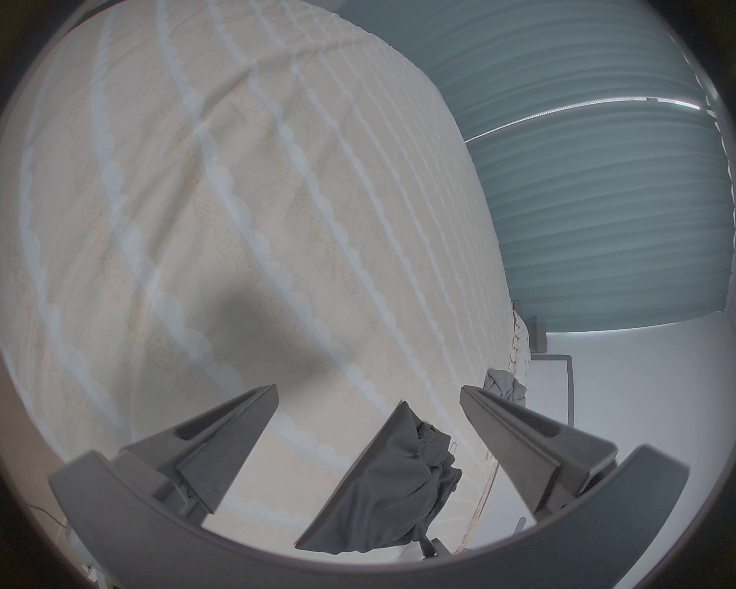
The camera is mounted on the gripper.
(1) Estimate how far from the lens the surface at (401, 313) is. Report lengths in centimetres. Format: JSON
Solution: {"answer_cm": 25.1}
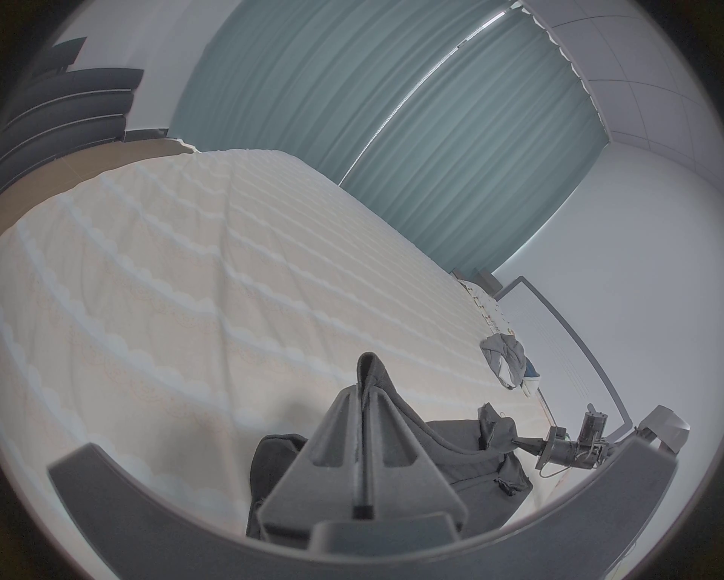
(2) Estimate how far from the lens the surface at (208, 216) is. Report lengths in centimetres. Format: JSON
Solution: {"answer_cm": 24.1}
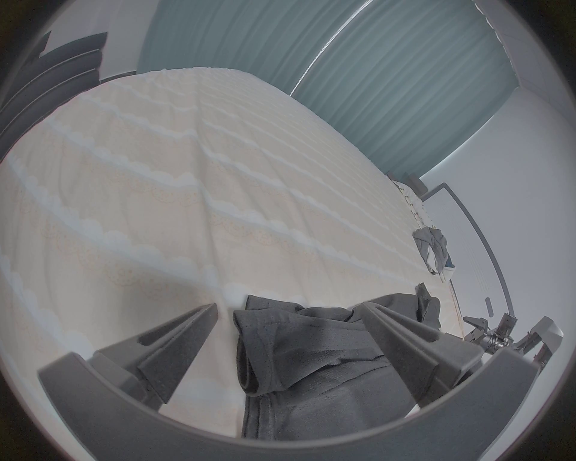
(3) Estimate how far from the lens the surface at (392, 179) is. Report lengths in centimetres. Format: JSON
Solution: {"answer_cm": 151.5}
